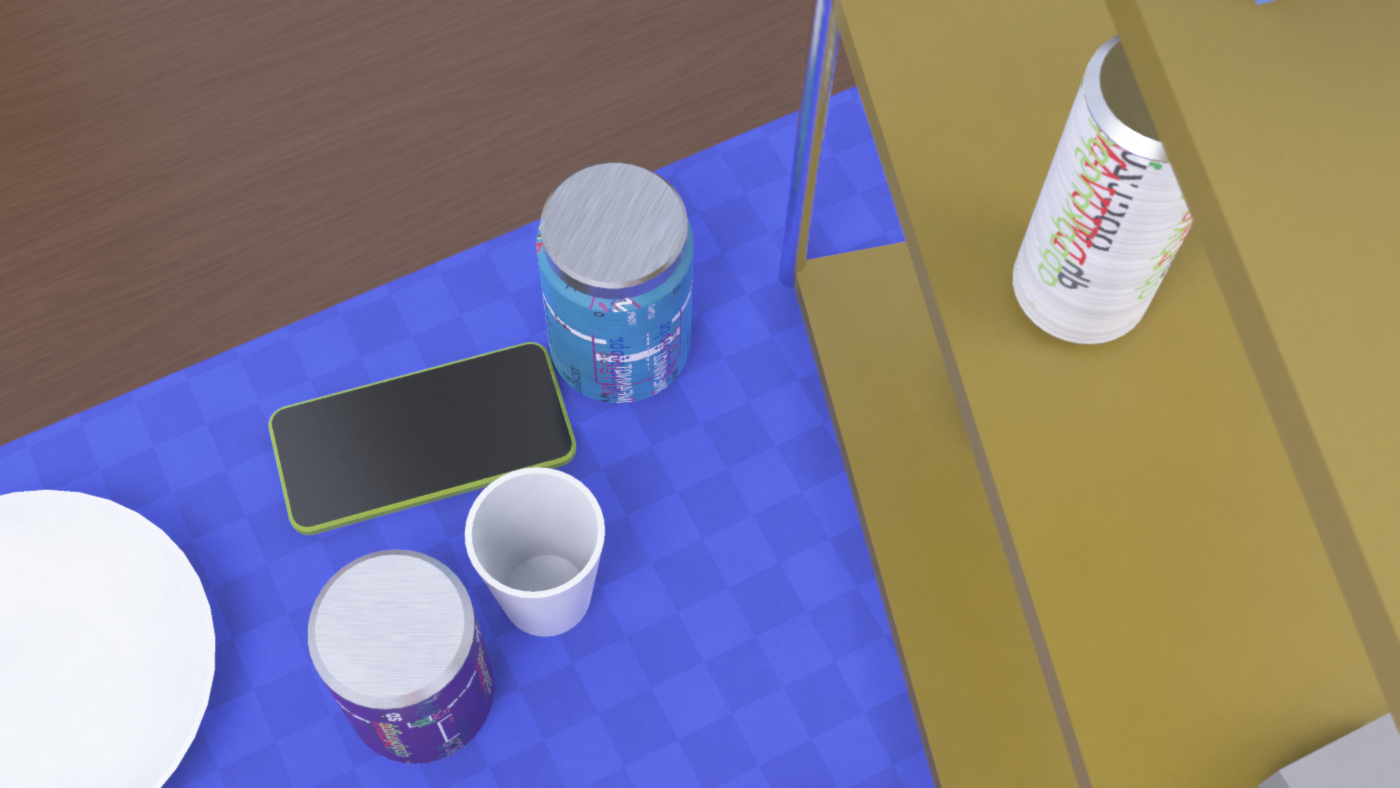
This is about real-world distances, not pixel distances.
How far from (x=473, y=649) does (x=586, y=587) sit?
0.07 m

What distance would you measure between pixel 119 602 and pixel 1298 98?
659mm

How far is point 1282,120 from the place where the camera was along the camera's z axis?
16.18 inches

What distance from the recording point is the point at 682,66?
1.91 metres

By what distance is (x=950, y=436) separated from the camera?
35.98 inches

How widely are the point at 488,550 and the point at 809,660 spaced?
0.17 metres

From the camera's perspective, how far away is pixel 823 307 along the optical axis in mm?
946

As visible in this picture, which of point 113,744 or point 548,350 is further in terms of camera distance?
point 548,350

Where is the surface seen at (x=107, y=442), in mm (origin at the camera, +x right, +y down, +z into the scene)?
(-316, 26, 920)

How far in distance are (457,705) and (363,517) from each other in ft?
0.48

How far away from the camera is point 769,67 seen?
191.2 centimetres

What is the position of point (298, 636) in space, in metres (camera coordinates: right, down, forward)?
(-0.204, 0.123, 0.876)

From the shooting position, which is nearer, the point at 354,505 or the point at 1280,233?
the point at 1280,233

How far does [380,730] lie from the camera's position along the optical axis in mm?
790

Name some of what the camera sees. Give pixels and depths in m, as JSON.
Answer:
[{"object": "cup", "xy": [537, 547], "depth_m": 0.885}, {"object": "jar", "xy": [616, 281], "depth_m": 0.820}]

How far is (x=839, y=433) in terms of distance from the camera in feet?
3.01

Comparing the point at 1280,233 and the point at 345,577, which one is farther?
the point at 345,577

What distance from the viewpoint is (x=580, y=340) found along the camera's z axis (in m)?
0.87
